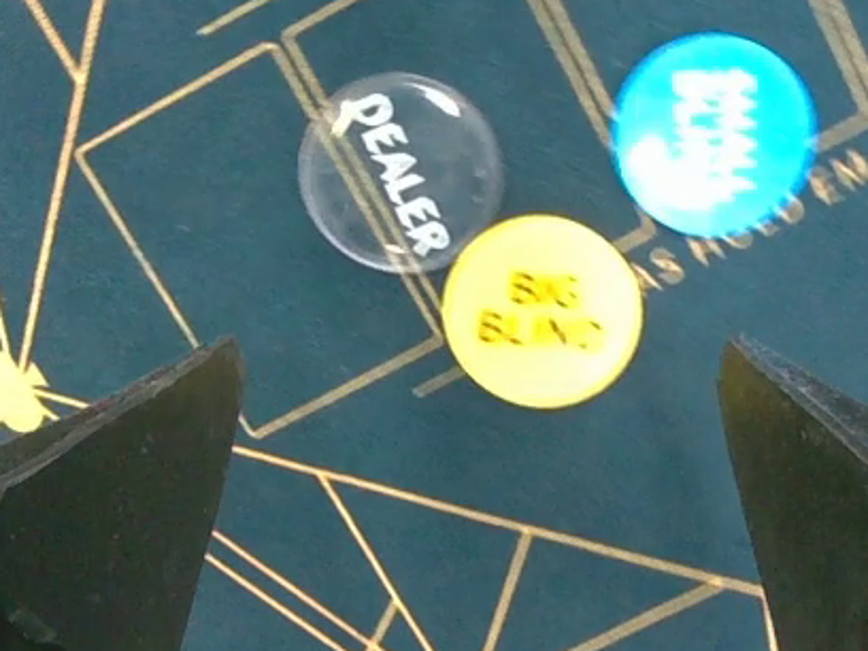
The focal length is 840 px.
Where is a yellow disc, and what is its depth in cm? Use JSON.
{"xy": [541, 307], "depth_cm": 21.8}
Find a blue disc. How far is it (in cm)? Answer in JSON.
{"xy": [718, 128], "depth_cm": 21.3}
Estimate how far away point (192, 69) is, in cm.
21.1
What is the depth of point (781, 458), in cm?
11.2
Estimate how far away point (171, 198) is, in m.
0.217
